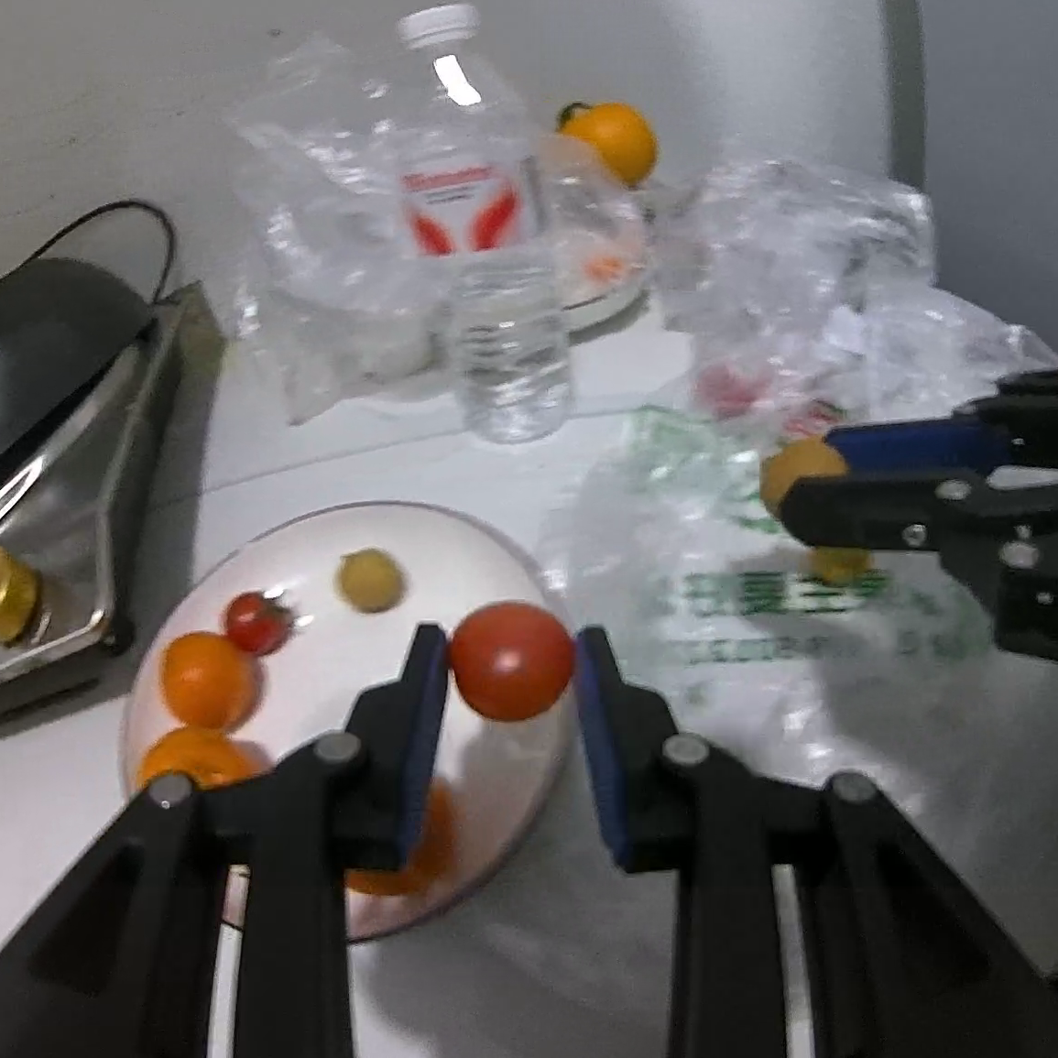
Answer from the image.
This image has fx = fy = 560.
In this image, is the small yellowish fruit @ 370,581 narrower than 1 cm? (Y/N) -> N.
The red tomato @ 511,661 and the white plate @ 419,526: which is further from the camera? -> Farther: the white plate
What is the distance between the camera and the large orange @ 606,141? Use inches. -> It's roughly 16.6 in from the lens.
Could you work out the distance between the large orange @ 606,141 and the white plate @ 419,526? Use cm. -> They're about 40.6 cm apart.
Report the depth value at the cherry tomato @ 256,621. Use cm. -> 20.8 cm.
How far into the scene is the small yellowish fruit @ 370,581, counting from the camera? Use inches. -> Looks like 8.3 in.
